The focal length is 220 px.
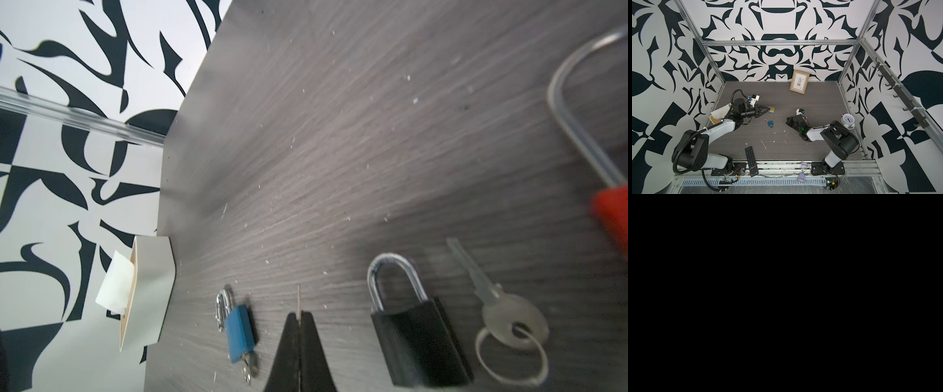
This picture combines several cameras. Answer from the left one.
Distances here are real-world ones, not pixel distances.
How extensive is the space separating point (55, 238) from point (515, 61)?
2.641 feet

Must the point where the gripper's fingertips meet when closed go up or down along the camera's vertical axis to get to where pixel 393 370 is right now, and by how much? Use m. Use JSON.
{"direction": "down", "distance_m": 0.020}

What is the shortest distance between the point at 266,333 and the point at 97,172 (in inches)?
27.61

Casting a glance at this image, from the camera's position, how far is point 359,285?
127 mm

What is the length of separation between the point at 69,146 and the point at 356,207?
2.629 ft

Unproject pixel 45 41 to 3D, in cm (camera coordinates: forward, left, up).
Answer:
(43.5, 50.3, 29.4)

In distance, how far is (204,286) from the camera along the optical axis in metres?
0.298

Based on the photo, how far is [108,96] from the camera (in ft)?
1.857

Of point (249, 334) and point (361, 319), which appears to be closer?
point (361, 319)

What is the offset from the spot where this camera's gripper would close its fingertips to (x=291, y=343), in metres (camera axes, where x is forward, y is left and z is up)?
(-0.021, 0.002, 0.005)

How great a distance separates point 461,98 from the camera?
101mm

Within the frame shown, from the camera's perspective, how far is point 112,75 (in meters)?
0.515

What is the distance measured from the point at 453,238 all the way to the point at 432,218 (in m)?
0.012

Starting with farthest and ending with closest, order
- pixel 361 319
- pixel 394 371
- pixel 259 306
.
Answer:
pixel 259 306 → pixel 361 319 → pixel 394 371

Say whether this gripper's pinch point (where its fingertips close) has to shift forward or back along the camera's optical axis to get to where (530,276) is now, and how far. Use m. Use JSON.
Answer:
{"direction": "back", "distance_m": 0.017}

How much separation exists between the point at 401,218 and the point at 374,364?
0.235 ft

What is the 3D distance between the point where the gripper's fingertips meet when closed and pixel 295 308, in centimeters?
7.3

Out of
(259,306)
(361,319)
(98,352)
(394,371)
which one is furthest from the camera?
(98,352)

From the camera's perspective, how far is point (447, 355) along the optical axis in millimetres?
84

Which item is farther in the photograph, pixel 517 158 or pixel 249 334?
pixel 249 334

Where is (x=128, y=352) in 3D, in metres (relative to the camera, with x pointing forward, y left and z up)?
(0.548, 0.428, -0.363)

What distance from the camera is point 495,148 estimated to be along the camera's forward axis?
0.089m

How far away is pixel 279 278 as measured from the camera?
0.182m

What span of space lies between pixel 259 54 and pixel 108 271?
0.469 metres

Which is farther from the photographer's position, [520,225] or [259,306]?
[259,306]

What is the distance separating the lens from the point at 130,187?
25.51 inches

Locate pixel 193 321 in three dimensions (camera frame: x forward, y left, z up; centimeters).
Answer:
(31.4, 15.2, -16.5)
